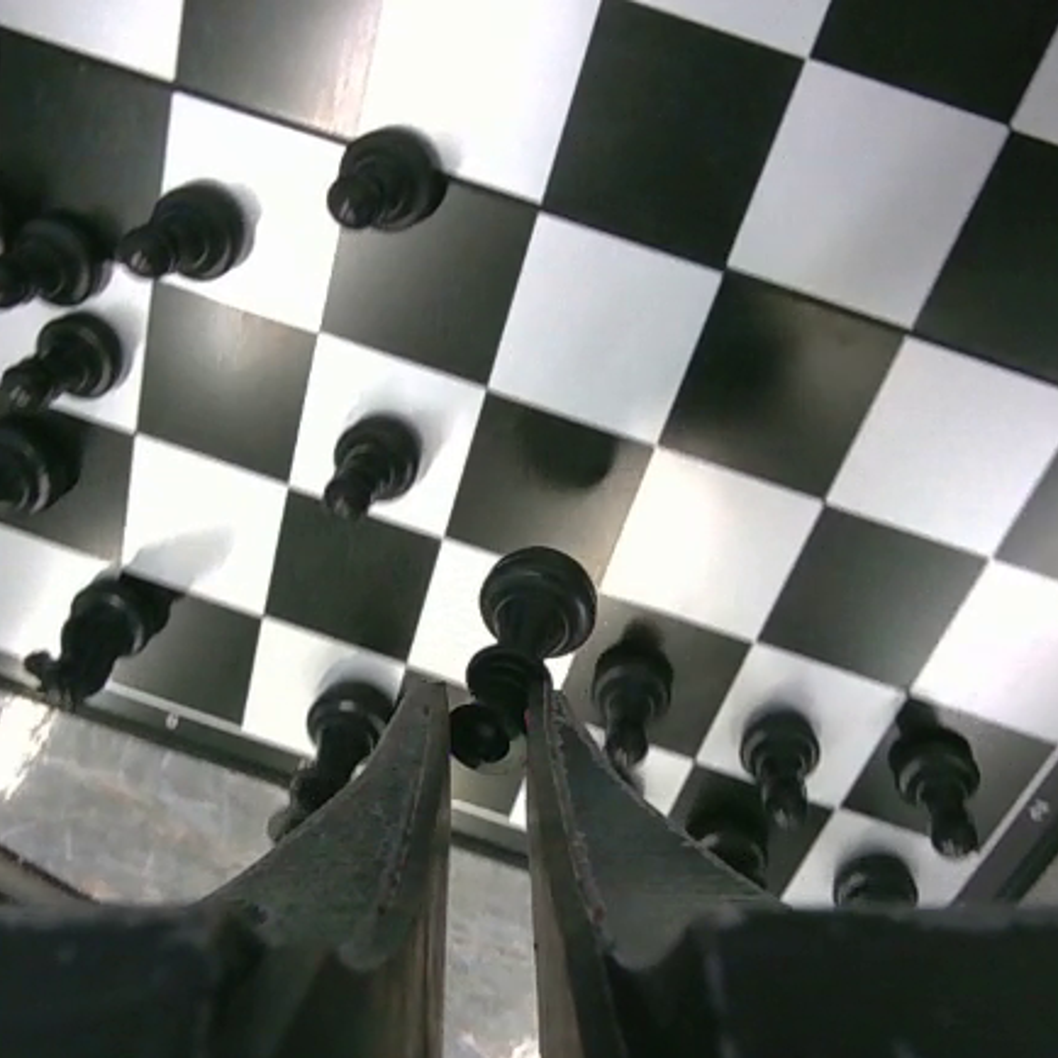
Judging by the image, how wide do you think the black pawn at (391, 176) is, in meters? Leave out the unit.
0.015
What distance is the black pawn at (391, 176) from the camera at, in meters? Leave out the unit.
0.164
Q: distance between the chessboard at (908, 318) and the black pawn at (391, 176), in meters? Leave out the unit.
0.086
